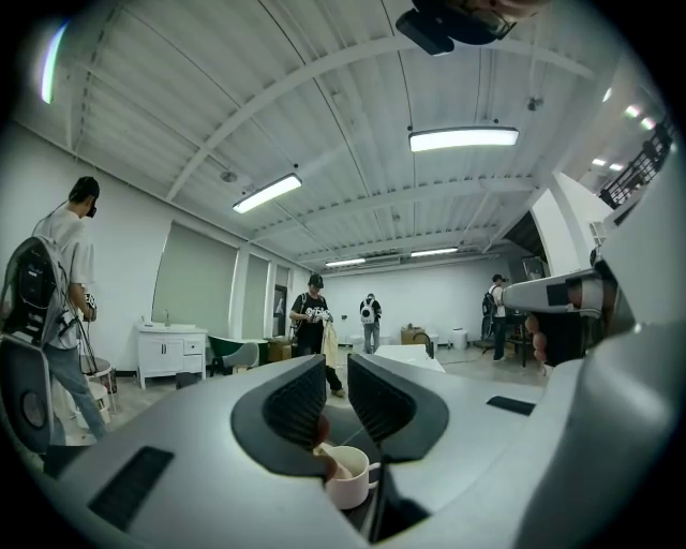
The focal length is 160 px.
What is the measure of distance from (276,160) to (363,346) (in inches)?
182.66

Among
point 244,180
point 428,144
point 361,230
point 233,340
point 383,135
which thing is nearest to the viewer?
point 428,144

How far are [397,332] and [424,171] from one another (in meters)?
3.975

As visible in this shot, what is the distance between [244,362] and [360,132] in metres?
2.586

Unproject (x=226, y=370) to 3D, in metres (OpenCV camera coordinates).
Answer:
(-1.167, 0.996, 1.321)

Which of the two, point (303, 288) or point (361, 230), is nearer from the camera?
point (361, 230)

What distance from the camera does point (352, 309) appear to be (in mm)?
4815

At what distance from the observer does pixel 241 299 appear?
10.075 feet

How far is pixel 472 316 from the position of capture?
11.949ft

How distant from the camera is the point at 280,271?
444.0cm

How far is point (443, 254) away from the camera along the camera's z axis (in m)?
4.072

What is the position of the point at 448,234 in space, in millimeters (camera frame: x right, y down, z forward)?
(2493, -916, 3255)

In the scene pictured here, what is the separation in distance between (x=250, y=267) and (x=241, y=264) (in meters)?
0.302

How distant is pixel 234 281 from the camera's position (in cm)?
305.3

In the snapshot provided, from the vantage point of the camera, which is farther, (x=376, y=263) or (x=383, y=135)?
(x=376, y=263)

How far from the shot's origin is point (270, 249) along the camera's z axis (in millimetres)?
3770

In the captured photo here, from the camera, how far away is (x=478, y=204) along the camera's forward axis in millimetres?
2226
